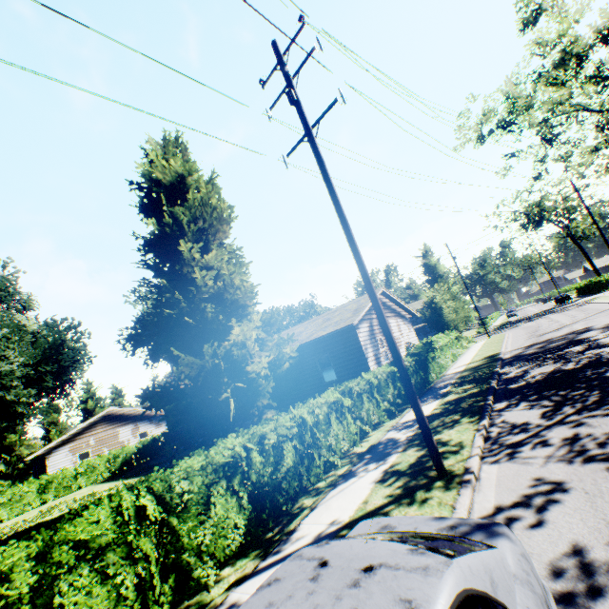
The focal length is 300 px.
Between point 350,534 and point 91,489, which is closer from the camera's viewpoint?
point 350,534

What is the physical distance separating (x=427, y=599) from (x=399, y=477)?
5.86 metres

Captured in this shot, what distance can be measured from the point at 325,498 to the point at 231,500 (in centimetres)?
230

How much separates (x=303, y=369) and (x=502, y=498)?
13.8m

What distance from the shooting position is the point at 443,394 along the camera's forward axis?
13703 mm

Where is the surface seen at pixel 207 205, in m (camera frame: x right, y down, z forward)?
(-5.57, -5.73, 17.55)

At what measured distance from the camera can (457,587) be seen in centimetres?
178

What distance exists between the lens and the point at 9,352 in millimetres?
27484

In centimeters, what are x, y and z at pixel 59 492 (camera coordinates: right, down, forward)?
(-1834, 1407, 2280)

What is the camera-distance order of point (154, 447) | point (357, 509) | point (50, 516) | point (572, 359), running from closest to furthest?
point (357, 509) < point (572, 359) < point (50, 516) < point (154, 447)

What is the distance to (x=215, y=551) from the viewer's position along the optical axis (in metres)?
5.50

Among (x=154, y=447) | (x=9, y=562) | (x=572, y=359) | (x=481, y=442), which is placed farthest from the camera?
(x=154, y=447)

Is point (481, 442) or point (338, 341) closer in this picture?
point (481, 442)

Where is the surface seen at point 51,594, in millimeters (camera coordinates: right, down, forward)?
(-3187, 3656, 3842)

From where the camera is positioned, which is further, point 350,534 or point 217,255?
point 217,255

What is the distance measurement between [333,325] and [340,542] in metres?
14.5

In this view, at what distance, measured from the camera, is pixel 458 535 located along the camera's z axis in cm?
272

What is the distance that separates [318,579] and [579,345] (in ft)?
60.1

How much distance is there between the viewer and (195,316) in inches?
632

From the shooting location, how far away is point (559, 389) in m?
9.42

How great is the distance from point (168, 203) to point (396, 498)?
18.5 metres

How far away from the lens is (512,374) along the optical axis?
44.6 feet

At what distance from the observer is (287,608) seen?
1.87 metres
